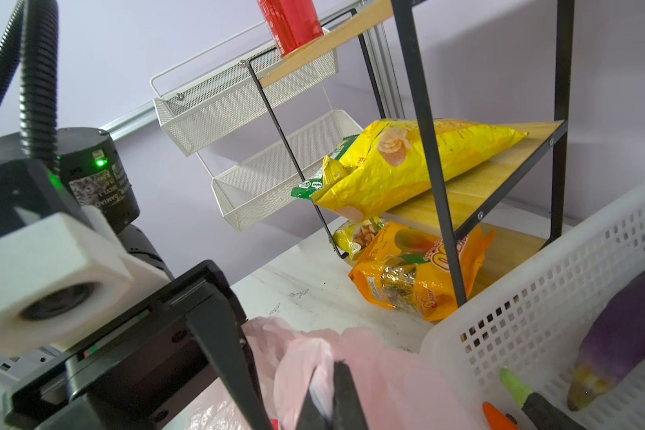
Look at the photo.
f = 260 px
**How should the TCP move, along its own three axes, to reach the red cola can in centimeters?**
left 4.0; up 15.5; forward 33.7

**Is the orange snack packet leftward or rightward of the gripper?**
right

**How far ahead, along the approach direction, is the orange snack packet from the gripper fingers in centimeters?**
23.1

